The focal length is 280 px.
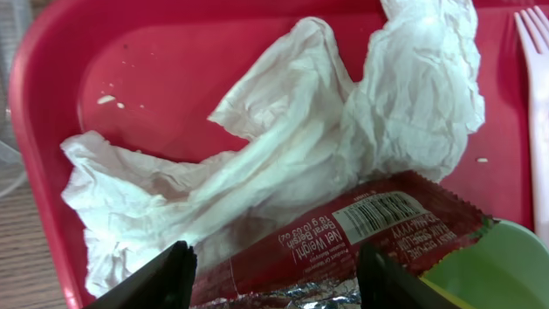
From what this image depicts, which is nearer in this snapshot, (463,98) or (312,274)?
(312,274)

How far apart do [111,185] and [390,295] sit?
9.8 cm

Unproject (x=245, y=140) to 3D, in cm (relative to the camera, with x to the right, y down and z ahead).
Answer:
(-1.3, -0.7, 12.9)

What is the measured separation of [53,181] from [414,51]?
0.487ft

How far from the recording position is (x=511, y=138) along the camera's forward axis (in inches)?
6.49

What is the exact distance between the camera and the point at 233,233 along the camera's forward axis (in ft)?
0.393

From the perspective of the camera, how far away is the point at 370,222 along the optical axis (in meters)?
0.099

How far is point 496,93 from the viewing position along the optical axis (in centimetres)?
15.6

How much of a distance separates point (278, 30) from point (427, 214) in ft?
0.309

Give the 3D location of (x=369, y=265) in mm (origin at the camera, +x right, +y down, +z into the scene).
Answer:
(27, 32, 81)

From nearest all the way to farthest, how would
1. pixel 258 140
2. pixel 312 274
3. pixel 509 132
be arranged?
pixel 312 274
pixel 258 140
pixel 509 132

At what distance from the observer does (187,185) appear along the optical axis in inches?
4.67

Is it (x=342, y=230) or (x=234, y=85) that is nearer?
(x=342, y=230)

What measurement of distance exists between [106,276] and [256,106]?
0.303 feet

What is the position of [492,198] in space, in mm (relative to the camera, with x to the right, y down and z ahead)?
(134, 27, 171)

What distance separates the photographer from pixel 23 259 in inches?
4.68

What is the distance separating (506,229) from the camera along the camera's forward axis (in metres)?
0.141

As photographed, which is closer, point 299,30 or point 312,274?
point 312,274

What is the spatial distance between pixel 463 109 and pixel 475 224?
0.059 m

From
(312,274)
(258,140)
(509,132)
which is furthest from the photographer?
(509,132)

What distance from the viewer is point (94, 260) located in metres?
0.113

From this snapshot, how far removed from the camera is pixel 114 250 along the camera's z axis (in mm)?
114

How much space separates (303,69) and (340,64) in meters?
0.019
